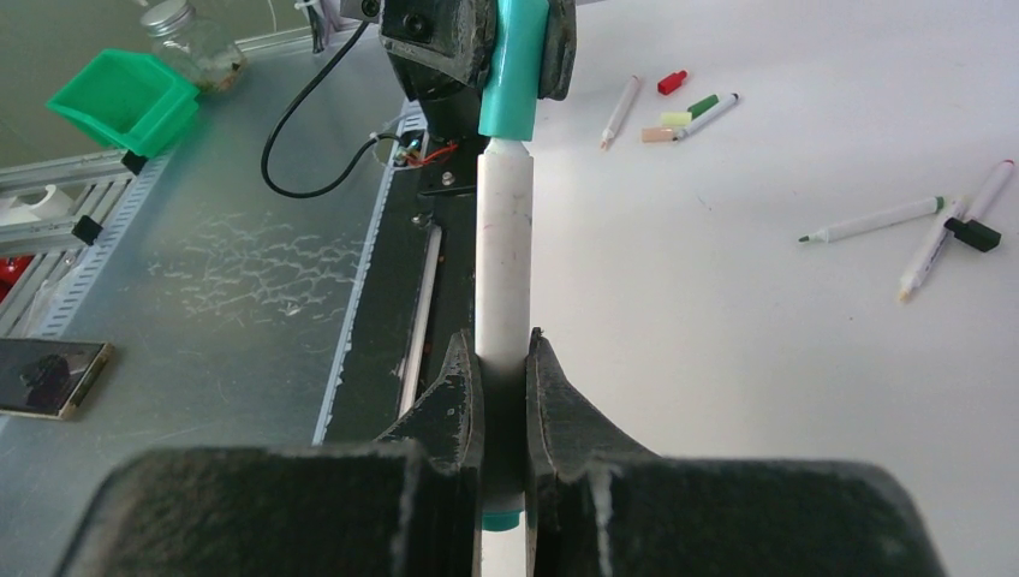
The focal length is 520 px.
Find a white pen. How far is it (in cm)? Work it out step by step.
Position in the image: (924, 207)
Edge pixels: (801, 241), (943, 202)
Apparent span = √((943 - 801)² + (241 - 202)²) = 147 px
Real span ≈ 11.2 cm
Depth = focal length · real span / apparent span = 520 · 11.2 / 147 = 39.6 cm
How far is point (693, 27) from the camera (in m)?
0.610
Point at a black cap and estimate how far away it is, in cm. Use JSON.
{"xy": [982, 237], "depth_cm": 37.1}
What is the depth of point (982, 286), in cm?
36.4
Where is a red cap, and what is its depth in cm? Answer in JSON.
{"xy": [669, 83], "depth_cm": 55.0}
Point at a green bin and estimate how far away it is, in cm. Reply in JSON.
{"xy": [125, 101], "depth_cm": 74.8}
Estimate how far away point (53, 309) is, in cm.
56.6
